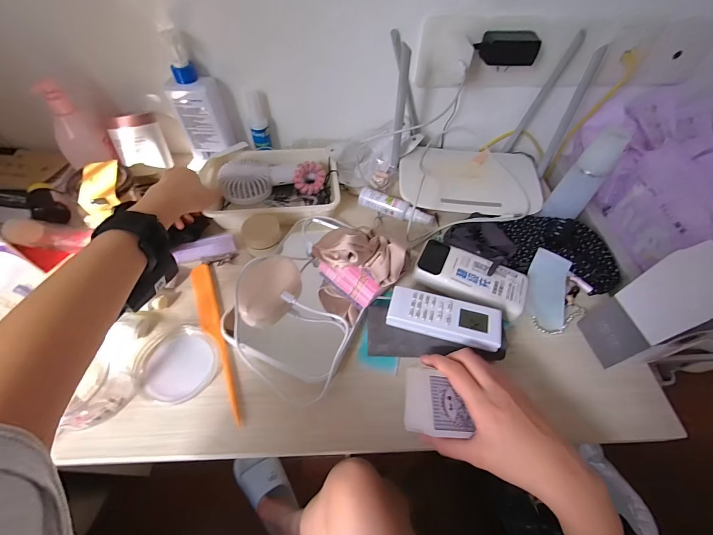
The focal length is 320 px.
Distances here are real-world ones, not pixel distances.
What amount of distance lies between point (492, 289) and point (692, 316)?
0.576 ft

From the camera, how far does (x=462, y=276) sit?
412mm

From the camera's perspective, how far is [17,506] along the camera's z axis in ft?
0.512

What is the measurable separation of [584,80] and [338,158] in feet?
1.217

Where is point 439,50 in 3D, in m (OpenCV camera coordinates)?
(0.119, -0.313, 0.463)

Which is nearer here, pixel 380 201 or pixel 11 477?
pixel 11 477

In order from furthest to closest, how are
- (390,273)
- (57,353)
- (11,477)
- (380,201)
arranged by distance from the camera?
(380,201) → (390,273) → (57,353) → (11,477)

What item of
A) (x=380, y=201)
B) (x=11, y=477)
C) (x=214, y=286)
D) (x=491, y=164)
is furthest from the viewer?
(x=491, y=164)

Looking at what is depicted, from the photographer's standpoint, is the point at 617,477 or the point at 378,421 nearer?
the point at 378,421

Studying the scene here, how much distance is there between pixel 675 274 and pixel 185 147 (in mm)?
677

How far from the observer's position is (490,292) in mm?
401

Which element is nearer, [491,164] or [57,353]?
[57,353]

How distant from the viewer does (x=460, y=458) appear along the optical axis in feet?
0.955

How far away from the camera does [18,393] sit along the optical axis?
0.181m

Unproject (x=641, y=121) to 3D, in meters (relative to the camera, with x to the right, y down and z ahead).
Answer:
(0.462, -0.236, 0.522)

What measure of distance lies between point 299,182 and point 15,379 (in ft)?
1.310

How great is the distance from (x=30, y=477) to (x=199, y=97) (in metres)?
0.463

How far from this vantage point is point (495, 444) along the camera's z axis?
270 millimetres

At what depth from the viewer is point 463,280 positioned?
0.407 meters

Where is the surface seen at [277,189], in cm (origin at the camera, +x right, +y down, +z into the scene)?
(-12.9, -12.7, 52.7)

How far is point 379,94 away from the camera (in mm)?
628

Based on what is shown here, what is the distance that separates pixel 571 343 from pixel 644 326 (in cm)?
9.3

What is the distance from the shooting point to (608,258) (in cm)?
46.0
